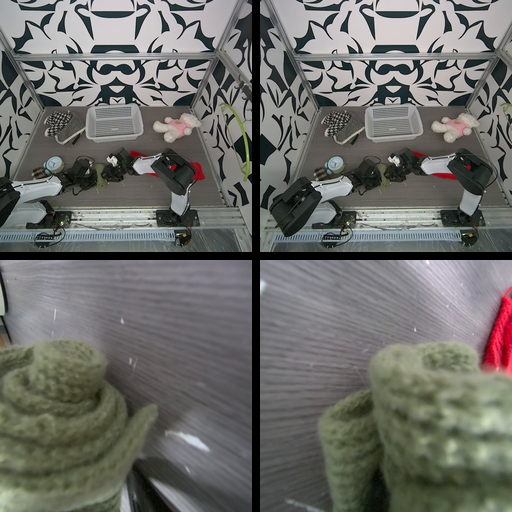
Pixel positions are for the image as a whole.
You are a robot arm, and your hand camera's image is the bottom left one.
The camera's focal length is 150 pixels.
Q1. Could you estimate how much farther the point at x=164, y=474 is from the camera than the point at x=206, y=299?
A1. ~3.5 cm.

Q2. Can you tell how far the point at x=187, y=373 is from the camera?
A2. ~5.5 cm.

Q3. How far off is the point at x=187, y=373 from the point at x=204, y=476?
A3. ~3.9 cm.

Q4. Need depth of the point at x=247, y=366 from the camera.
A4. ~4.5 cm.

